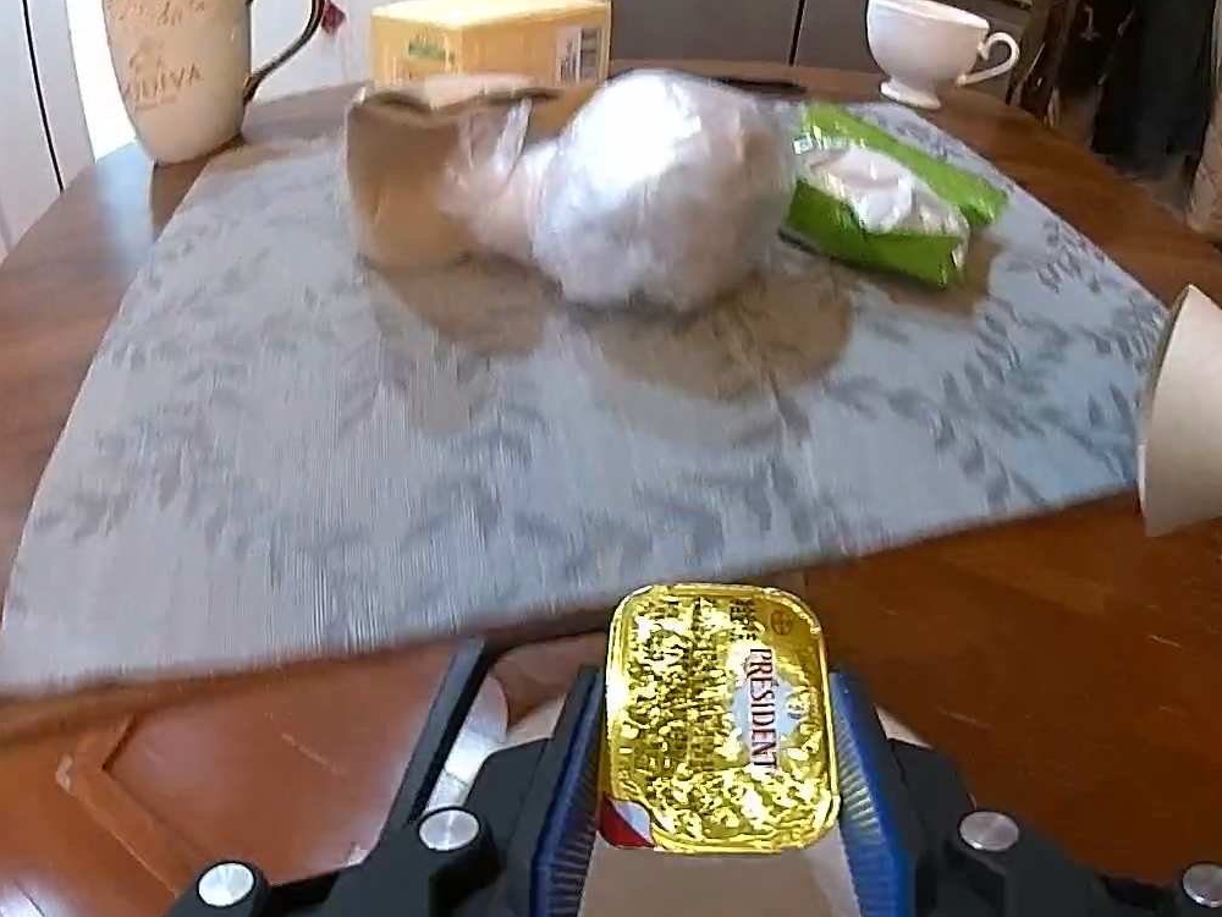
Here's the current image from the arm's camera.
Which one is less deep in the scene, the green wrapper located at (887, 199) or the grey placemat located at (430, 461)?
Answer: The grey placemat.
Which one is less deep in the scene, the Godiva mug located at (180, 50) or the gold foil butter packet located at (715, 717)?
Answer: The gold foil butter packet.
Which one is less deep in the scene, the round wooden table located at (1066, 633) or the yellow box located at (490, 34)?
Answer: The round wooden table.
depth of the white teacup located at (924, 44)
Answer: 400 millimeters.
